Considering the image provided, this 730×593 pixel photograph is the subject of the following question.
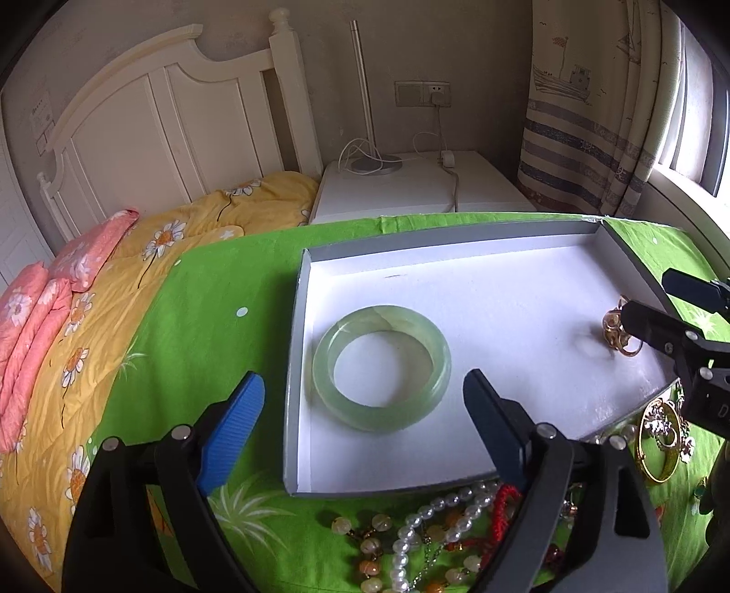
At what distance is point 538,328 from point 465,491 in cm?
11.8

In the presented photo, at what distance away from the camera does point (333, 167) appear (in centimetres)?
80.0

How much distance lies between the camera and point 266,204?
0.686m

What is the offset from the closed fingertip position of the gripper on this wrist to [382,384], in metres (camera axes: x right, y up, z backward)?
(0.011, -0.014, -0.028)

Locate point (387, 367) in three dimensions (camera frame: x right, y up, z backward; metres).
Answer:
(0.014, -0.041, -0.166)

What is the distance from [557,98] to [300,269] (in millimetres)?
710

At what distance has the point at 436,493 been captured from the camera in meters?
0.113

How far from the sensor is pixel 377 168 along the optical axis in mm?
721

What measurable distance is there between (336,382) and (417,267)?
0.111m

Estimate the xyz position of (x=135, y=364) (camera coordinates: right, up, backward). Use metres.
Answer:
(-0.207, -0.058, -0.189)

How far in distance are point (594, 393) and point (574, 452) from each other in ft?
0.376

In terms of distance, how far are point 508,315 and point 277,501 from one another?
0.187m

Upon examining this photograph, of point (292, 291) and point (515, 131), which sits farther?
point (515, 131)

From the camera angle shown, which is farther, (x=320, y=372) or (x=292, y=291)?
(x=292, y=291)

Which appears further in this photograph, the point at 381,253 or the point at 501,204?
the point at 501,204

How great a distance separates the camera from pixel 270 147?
2.514 ft

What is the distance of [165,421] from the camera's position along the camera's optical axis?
150mm

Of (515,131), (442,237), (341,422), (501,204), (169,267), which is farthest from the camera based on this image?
(515,131)

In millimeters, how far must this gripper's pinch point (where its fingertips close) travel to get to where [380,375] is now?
35

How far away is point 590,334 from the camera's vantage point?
15.5cm

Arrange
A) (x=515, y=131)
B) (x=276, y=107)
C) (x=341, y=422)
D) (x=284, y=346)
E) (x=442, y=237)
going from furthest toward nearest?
(x=515, y=131) > (x=276, y=107) > (x=442, y=237) > (x=284, y=346) > (x=341, y=422)

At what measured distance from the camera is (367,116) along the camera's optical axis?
681mm

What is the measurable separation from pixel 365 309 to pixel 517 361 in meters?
0.103

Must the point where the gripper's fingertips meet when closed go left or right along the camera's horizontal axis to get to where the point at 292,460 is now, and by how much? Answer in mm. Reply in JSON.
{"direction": "left", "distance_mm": 32}

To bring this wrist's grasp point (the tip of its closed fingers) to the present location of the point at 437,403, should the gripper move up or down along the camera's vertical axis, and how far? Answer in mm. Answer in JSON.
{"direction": "down", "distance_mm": 20}

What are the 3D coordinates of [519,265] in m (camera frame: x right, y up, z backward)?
(0.130, 0.029, -0.209)

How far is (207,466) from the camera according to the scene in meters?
0.060
